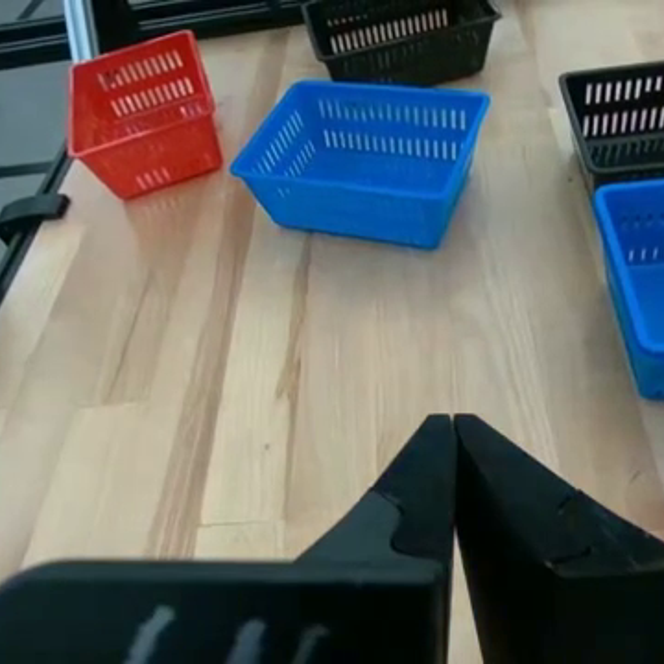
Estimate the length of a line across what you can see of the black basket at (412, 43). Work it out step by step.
Real span ≈ 15.8 cm
Edges: (312, 42), (487, 42)
Span in the image = 487 - 312 = 175 px
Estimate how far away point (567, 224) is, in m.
0.401
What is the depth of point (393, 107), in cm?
43.6
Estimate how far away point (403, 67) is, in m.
0.497
